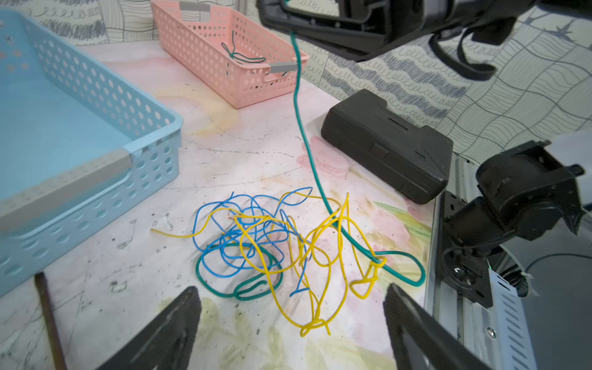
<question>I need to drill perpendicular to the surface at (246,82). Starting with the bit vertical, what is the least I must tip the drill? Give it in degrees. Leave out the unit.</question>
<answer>83</answer>
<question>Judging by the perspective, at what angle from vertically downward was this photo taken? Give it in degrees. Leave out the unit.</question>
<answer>45</answer>
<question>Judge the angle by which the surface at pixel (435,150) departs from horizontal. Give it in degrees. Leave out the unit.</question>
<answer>2</answer>
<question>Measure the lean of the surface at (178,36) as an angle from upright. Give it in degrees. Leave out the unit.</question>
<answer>2</answer>
